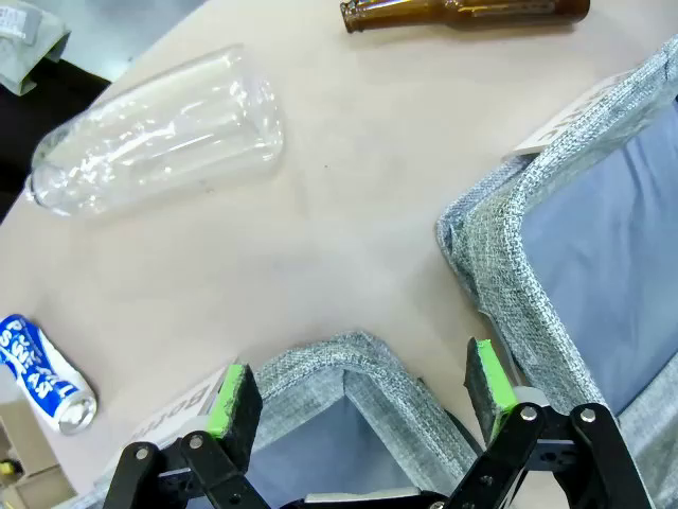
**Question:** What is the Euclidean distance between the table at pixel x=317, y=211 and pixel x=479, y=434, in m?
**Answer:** Approx. 0.185 meters

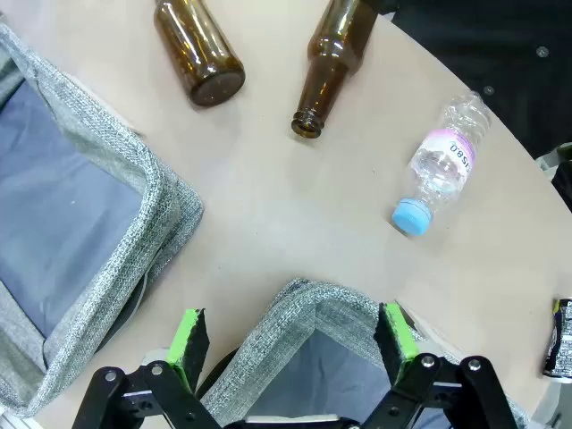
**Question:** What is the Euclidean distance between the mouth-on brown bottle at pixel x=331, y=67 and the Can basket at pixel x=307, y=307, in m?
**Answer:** Approx. 0.203 meters

